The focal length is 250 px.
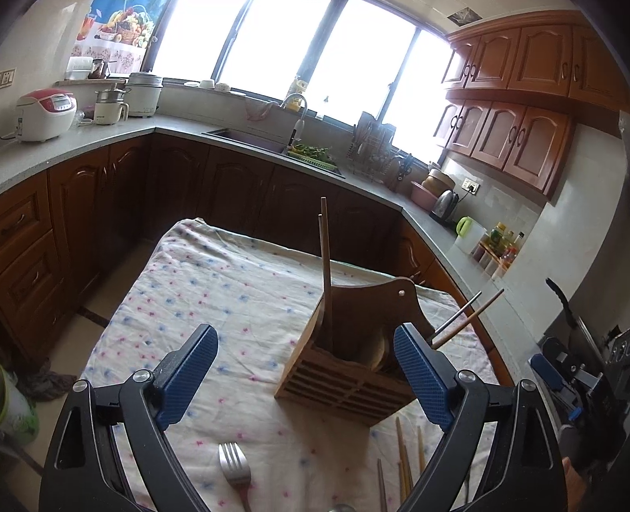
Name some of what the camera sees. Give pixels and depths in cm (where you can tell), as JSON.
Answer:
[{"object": "wooden holder", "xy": [348, 372], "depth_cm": 21.6}, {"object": "flowery tablecloth", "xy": [219, 292], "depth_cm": 37.2}, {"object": "fork", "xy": [235, 474]}]

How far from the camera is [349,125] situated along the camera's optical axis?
63.84 inches

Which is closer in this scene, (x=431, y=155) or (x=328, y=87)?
(x=328, y=87)

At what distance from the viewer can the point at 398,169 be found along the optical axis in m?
1.540

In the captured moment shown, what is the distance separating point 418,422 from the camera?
0.293m

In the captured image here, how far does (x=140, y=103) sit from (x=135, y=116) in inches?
3.51

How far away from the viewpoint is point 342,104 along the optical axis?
1.606 meters

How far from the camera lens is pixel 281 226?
1.327 meters

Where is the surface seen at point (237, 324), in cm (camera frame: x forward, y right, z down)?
(33.6, -11.1, 9.9)

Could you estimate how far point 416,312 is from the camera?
24.9 centimetres

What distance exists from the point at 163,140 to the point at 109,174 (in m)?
0.370

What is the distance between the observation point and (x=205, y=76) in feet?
4.647

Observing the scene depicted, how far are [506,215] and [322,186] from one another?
1.088 metres

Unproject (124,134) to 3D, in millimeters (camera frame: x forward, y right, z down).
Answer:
(743, -828, -540)

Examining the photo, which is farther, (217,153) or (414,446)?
(217,153)

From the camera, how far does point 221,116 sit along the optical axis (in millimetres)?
1440

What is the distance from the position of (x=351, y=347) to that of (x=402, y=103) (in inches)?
78.46
